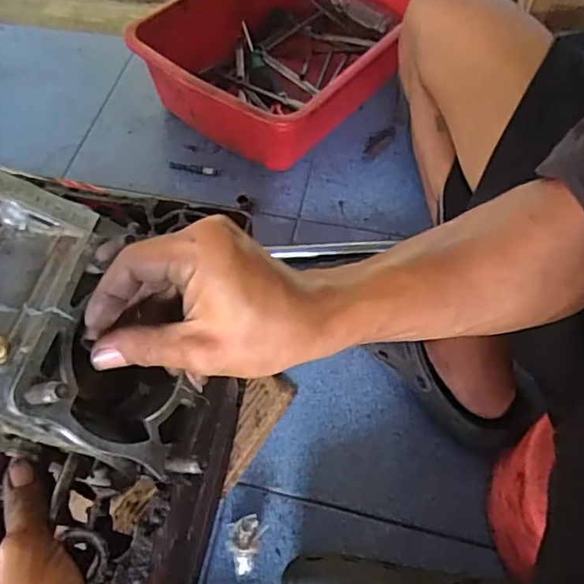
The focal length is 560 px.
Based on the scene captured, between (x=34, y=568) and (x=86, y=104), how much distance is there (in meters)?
0.903

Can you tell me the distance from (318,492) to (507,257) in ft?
1.382

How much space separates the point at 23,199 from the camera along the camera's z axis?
313mm

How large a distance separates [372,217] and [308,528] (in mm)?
455

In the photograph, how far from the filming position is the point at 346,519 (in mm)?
648

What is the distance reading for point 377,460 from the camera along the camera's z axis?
688 mm

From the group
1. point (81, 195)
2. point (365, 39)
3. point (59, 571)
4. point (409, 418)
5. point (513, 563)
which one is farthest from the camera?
point (365, 39)

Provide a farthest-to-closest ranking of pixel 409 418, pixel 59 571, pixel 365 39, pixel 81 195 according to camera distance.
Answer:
pixel 365 39, pixel 409 418, pixel 81 195, pixel 59 571

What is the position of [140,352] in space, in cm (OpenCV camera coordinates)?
(-7.7, 3.0, 28.0)

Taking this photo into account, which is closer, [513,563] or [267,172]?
[513,563]

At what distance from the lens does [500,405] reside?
2.071 feet

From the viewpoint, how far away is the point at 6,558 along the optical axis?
26.5 centimetres

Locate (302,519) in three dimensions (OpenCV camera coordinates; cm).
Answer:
(0.9, 25.3, 64.3)

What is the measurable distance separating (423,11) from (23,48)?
2.811 ft

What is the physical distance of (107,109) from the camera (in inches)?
38.71

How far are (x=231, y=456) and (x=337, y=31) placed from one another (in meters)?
0.818

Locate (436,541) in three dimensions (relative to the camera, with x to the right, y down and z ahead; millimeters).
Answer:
(152, 268, 638)

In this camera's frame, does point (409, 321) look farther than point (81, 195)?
No

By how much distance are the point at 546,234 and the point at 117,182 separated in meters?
0.711

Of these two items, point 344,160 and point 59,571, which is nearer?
point 59,571

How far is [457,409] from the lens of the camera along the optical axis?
66.2 centimetres

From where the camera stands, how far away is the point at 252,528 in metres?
0.616

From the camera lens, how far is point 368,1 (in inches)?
43.21
